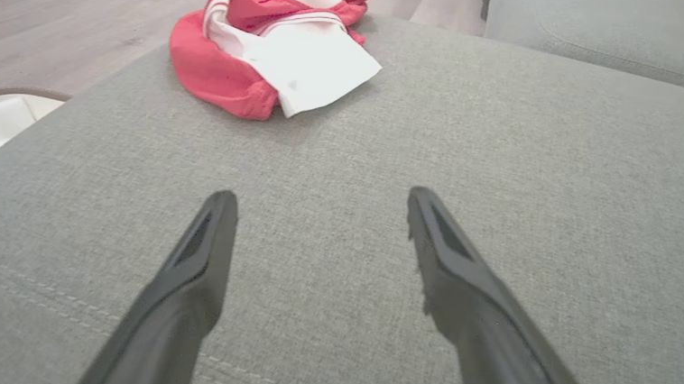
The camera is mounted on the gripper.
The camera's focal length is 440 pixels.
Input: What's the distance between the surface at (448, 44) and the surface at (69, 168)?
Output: roughly 37.0 cm
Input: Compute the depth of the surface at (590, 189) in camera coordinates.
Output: The surface at (590, 189) sits about 28.5 cm away.
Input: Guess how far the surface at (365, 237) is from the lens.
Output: I'd estimate 23.8 cm.
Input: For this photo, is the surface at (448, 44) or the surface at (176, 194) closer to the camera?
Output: The surface at (176, 194) is nearer.
